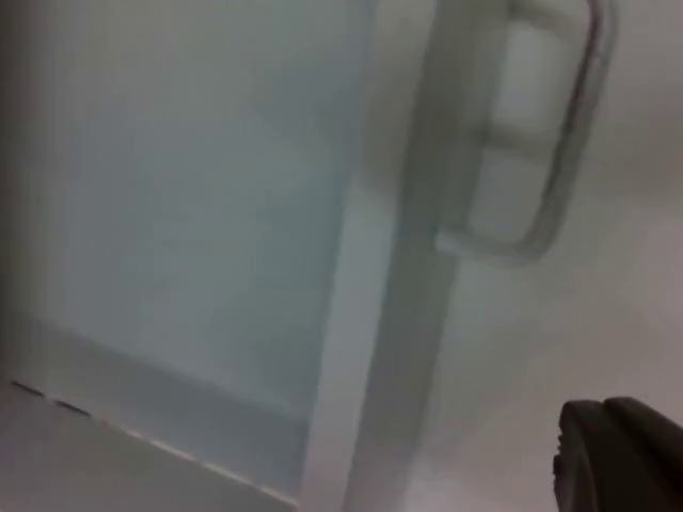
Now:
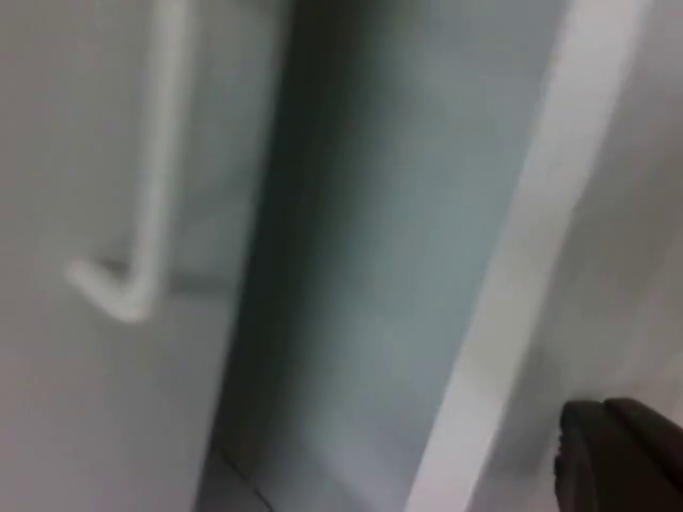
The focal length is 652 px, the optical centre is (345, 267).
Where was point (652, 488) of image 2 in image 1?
on the gripper
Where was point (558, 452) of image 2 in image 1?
on the gripper
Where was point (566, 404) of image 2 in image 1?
on the gripper
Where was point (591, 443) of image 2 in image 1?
on the gripper
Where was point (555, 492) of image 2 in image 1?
on the gripper
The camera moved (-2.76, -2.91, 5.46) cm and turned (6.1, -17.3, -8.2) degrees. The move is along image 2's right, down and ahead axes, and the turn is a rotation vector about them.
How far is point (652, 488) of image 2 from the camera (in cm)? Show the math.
In image 1: it moves with the camera, so can't triangulate
Depth by eye: about 8.6 cm
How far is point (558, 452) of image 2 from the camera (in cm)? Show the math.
In image 1: it moves with the camera, so can't triangulate
Depth by eye: about 12.1 cm
